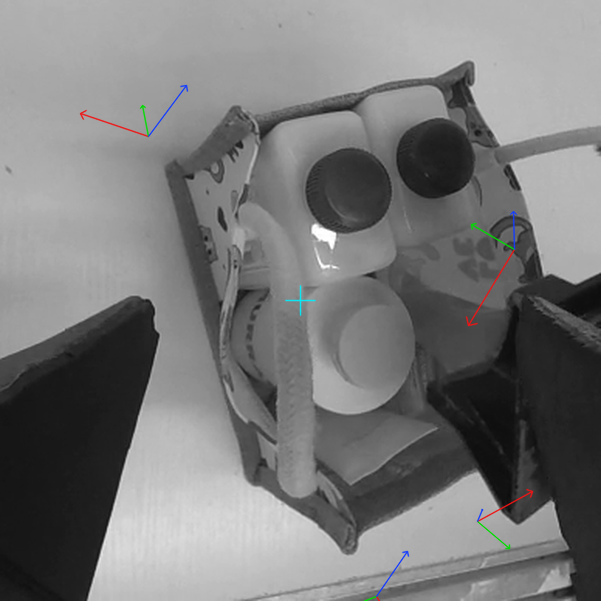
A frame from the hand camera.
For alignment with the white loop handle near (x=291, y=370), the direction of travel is left.
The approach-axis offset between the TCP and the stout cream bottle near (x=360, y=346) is 5.8 centimeters.
